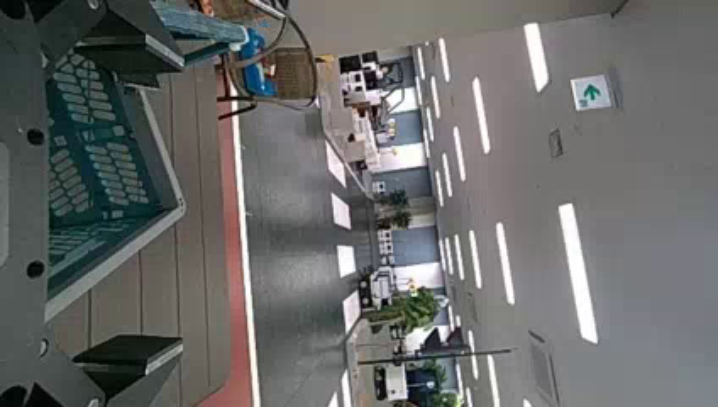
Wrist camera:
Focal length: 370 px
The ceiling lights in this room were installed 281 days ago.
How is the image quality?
The room is brightly lit, but the picture is a bit soft and the far details are blurry.
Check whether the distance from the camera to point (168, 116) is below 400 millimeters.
no
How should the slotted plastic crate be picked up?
Grip it firmly by the rim and keep it level.
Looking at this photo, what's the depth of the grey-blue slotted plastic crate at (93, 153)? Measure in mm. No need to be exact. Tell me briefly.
338 millimeters or so.
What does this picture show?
It is a sideways view of a large office-like room with rows of ceiling lights, a dark floor, plants and desks in the distance, and a slotted plastic crate close to the camera beside dark gripper parts.
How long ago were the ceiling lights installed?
281 days ago
